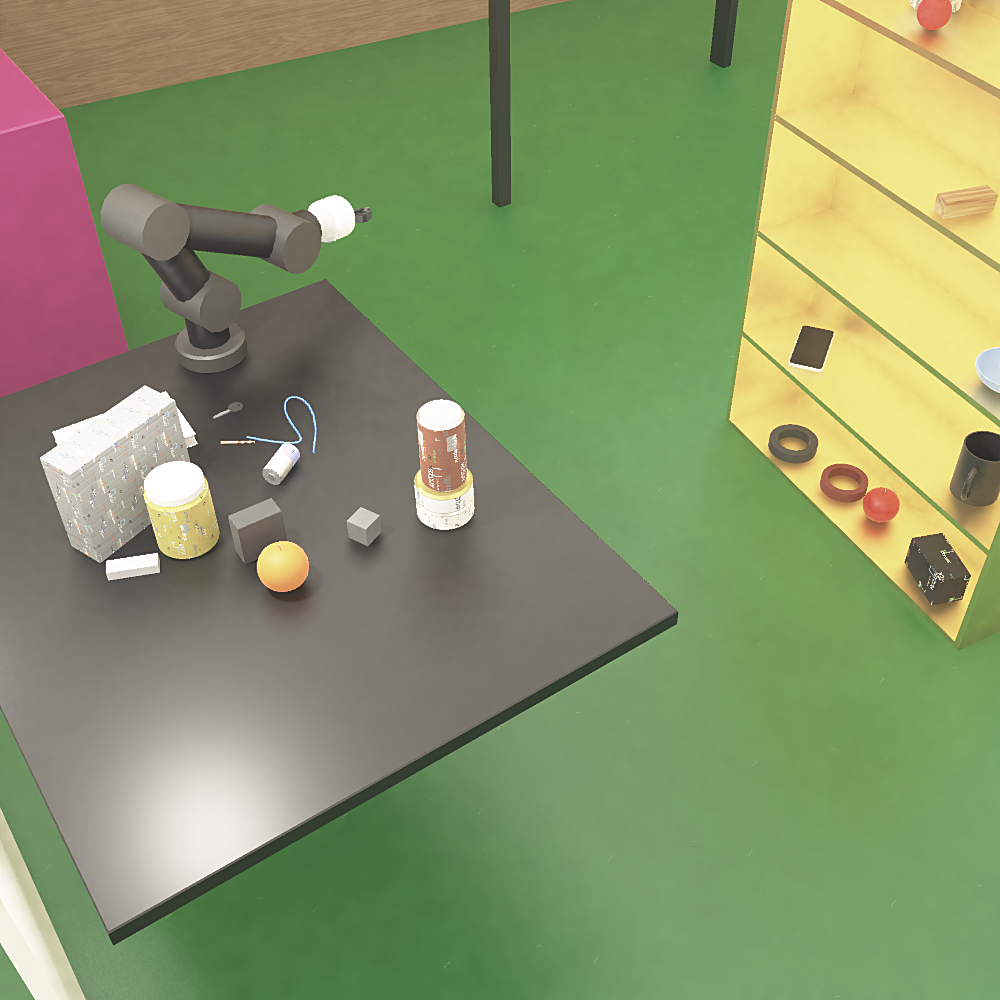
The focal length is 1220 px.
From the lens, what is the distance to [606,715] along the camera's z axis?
2.334m

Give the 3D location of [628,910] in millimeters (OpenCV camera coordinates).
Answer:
(216, 689, 2042)

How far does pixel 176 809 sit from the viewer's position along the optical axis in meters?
1.446

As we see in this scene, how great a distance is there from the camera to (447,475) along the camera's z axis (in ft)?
5.622

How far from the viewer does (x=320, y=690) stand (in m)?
1.572

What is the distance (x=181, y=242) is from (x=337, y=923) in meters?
1.136

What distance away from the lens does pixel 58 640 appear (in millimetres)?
1639

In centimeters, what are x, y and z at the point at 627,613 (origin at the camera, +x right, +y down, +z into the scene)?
(17.4, 15.5, 166.1)

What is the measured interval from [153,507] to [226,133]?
2.754 meters

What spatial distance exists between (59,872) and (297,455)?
0.873 meters

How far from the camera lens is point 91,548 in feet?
5.673

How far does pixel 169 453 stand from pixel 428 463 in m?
0.388

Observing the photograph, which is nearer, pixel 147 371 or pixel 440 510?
pixel 440 510

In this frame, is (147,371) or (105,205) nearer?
(105,205)

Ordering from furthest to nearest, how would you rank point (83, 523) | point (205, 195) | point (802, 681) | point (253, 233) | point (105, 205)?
point (205, 195), point (802, 681), point (253, 233), point (105, 205), point (83, 523)

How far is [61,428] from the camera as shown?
196.3 cm

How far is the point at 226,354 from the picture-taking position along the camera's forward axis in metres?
2.049
